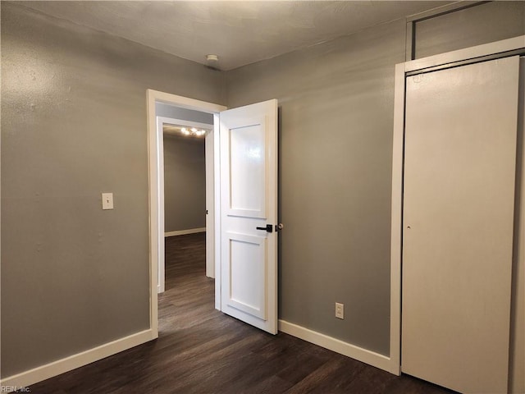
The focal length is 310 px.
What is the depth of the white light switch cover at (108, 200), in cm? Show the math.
Opposite edges: (107, 192), (107, 209)
True size ~ 13.2 cm
Size in the image = 209 - 192 = 17 px
Depth = focal length * true size / size in the image = 310 * 13.2 / 17 = 240.7 cm
